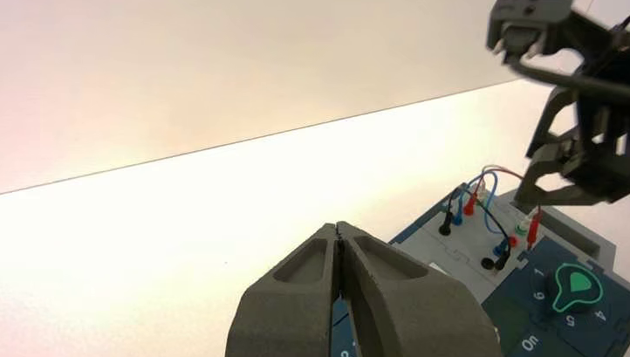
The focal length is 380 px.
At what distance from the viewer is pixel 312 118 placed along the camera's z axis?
69.3cm

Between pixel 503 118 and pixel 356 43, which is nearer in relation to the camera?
pixel 356 43

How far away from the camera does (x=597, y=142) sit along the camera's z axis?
241 millimetres

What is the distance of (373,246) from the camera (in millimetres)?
91

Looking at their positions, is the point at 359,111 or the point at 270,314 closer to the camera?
the point at 270,314

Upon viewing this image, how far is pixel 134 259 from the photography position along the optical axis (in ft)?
1.682

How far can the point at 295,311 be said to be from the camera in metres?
0.063

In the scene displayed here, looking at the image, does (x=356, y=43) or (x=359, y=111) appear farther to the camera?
(x=359, y=111)

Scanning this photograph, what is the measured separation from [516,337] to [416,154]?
1.155ft

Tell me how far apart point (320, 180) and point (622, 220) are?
0.448 meters

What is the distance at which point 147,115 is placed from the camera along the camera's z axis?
578 mm

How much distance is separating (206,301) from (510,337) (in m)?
0.339

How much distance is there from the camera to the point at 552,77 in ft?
0.727

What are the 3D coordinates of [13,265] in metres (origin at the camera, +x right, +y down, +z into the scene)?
(-0.412, 0.119, 0.508)

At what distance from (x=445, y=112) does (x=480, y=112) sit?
6.7cm

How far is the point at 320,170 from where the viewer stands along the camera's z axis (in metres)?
0.624

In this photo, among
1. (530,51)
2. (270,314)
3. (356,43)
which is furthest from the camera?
(356,43)

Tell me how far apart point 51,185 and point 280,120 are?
0.392 meters

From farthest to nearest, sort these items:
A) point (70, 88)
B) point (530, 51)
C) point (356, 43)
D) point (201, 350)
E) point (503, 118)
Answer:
1. point (503, 118)
2. point (356, 43)
3. point (70, 88)
4. point (201, 350)
5. point (530, 51)

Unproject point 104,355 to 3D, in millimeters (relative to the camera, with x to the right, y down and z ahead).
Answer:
(-240, 202, 428)

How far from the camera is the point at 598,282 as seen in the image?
0.369 metres

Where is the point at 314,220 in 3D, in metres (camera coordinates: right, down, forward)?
(-0.001, 0.061, 0.555)

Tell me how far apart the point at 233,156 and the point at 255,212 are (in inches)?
5.21
